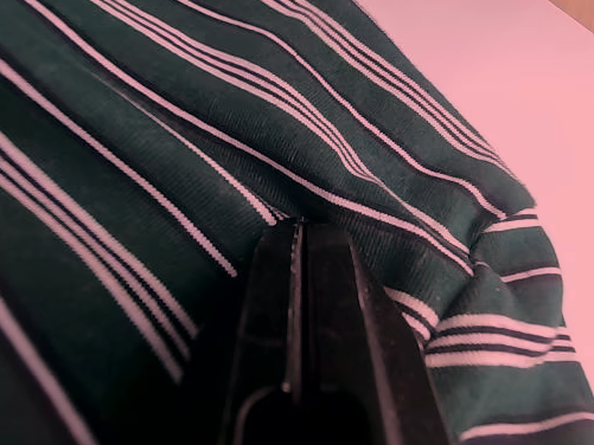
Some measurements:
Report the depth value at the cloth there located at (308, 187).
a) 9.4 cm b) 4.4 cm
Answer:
a
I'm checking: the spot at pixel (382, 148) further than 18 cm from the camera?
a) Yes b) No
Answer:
b
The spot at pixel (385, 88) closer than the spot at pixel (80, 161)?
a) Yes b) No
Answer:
b
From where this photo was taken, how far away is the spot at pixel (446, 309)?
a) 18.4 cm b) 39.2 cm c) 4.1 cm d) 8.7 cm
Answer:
d
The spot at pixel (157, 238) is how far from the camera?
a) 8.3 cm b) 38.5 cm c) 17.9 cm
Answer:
a
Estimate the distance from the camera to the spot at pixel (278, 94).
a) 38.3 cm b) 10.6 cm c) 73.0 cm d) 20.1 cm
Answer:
b
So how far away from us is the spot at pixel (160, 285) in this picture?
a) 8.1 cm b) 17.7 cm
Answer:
a
